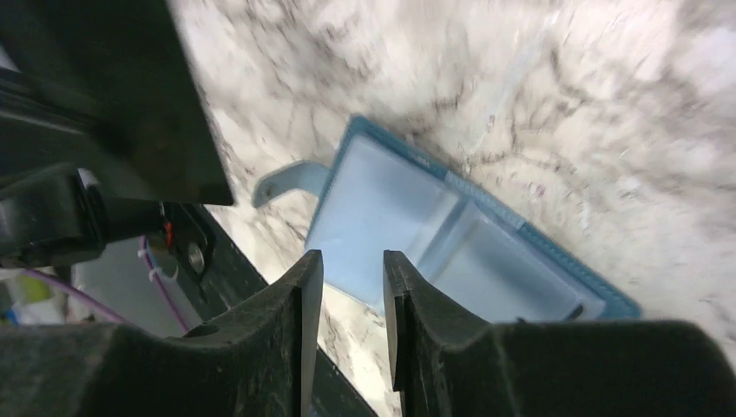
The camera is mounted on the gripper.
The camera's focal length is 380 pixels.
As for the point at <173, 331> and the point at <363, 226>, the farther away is the point at <173, 331>.
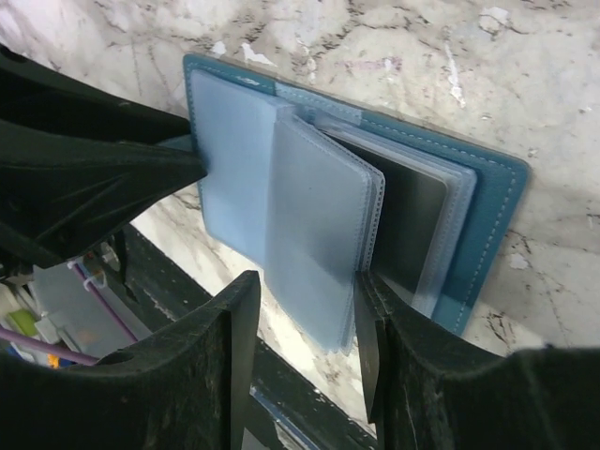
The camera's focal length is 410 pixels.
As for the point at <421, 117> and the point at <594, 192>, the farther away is the point at <421, 117>.
